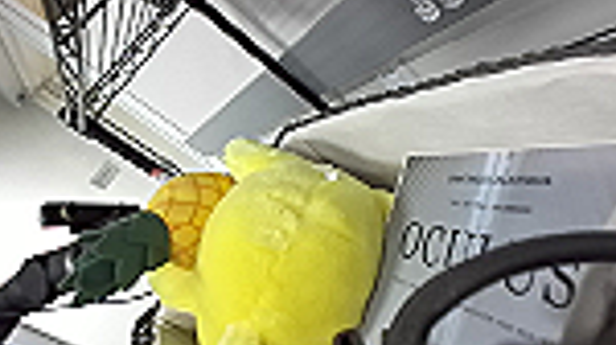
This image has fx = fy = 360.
In terms of distance from the camera, does the spot at pixel [507, 39] exceed the spot at pixel [310, 80]? Return a boolean.
=> false
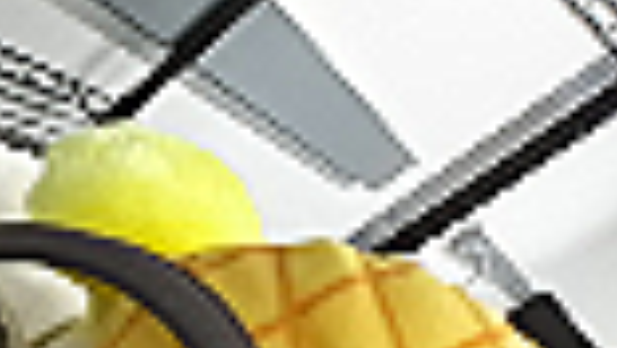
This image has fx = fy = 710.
In terms of distance from the camera, does the spot at pixel [35, 11] exceed the spot at pixel [439, 19]? Return a boolean.
=> false
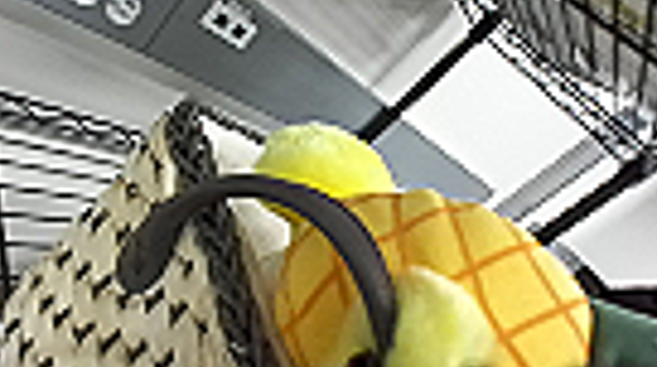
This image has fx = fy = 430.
In terms of distance from the camera, does the spot at pixel [16, 50] exceed the spot at pixel [466, 127]? Return a boolean.
=> false
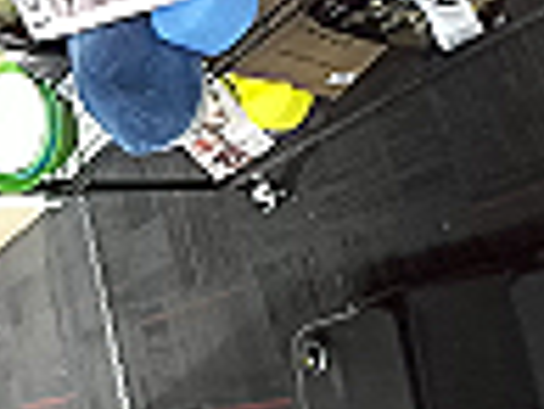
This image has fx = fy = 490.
In terms of distance from the camera, does the spot at pixel [429, 400] exceed the spot at pixel [204, 366]? Return a boolean.
=> false
